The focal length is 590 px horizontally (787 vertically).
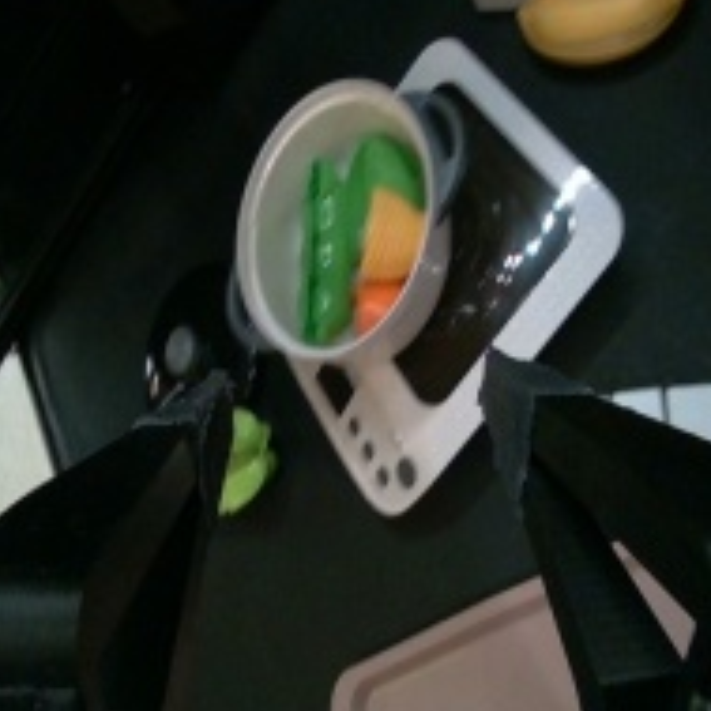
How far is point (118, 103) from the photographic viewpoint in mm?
525

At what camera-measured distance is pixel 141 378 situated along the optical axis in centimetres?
47.9

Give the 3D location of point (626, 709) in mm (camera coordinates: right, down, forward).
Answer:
(46, 45, 104)

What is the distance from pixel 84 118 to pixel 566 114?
46.3 cm

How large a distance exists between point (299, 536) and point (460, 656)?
0.115m

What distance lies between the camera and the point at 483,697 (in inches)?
12.57

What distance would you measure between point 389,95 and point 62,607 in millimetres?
277

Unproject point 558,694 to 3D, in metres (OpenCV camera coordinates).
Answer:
(0.101, 0.126, 0.304)

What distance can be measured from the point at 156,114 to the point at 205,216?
4.54 inches

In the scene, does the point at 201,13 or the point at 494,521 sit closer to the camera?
the point at 494,521

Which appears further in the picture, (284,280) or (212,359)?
(212,359)

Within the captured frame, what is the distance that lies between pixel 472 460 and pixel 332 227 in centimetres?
12.9

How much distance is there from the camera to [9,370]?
57.0cm

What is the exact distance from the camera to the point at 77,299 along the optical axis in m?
0.539

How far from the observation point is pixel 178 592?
0.112 m

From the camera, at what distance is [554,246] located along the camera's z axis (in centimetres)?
31.4

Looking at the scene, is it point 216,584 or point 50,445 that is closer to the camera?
point 216,584

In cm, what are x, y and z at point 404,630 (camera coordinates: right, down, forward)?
(2.7, 11.7, 34.3)

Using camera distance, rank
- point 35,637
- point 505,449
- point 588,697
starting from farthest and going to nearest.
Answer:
point 505,449, point 588,697, point 35,637

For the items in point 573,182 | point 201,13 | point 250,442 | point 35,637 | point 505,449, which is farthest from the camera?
point 201,13

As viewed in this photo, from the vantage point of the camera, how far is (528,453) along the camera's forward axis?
125mm

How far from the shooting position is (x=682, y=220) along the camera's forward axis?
31.4cm

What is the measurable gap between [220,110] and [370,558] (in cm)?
30.8
